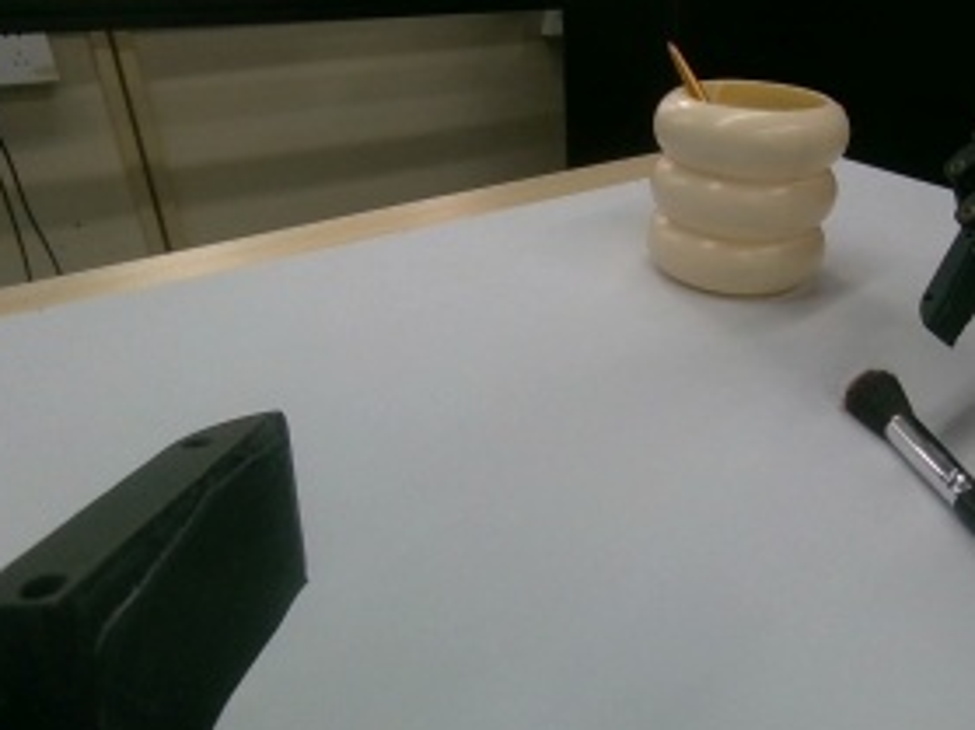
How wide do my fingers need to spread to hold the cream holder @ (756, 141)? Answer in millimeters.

99 millimeters

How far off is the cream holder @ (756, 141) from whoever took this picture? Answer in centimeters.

37.1 centimeters

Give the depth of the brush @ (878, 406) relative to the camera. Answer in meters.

0.311 meters

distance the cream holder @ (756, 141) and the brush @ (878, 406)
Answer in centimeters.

14.7 centimeters

